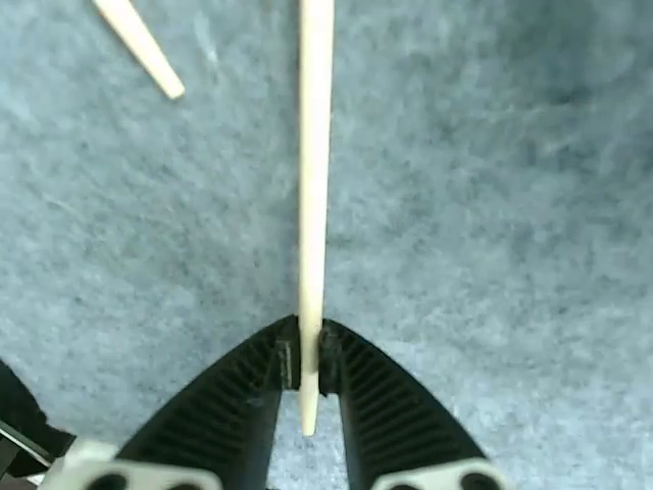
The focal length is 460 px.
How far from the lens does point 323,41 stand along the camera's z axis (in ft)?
0.278

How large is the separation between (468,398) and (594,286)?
5.2 centimetres

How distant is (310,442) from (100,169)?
0.113 metres

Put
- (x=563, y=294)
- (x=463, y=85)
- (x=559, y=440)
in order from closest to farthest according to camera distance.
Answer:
(x=463, y=85), (x=563, y=294), (x=559, y=440)

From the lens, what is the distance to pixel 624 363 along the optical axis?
12.6 centimetres

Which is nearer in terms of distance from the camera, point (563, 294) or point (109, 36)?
point (109, 36)

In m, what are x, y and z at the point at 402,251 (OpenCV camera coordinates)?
(0.016, 0.001, 0.113)

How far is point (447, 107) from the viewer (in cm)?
9.3

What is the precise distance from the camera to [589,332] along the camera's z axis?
0.121m

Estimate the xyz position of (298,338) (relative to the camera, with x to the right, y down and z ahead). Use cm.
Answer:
(-1.0, 2.5, 12.2)

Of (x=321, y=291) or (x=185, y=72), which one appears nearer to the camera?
(x=185, y=72)

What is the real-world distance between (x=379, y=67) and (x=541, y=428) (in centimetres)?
12.1

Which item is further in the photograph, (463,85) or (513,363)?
(513,363)

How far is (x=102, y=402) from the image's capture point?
0.531ft

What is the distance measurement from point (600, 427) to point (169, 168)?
145 mm

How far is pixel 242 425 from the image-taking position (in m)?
0.087

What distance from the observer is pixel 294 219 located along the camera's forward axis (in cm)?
11.2

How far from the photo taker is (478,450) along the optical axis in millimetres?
81

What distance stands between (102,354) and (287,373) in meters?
0.073

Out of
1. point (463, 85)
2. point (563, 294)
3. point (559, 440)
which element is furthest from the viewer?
point (559, 440)

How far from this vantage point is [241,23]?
8.8cm

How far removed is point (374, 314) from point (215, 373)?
46mm

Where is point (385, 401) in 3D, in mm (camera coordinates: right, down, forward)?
(10, 32, 94)
